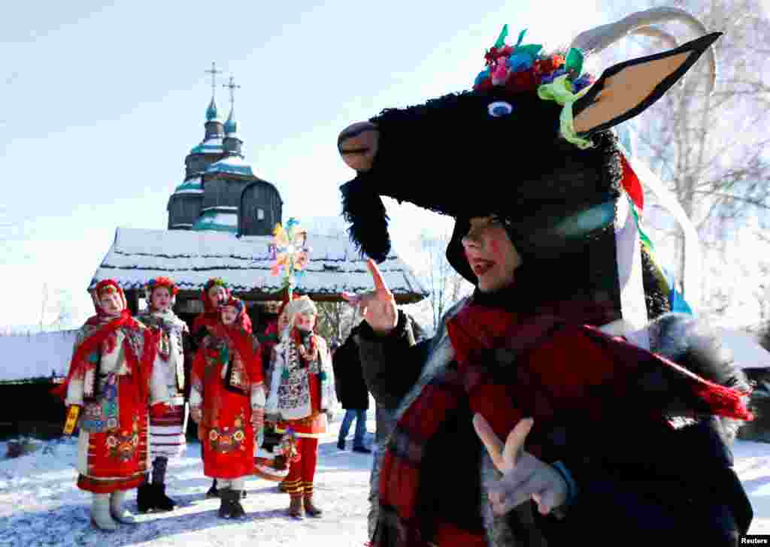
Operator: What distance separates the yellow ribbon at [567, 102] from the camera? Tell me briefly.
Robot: Maybe 1.40 m.
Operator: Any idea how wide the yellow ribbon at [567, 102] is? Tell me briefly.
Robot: roughly 0.06 m
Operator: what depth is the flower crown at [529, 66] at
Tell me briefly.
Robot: Around 1.46 m.
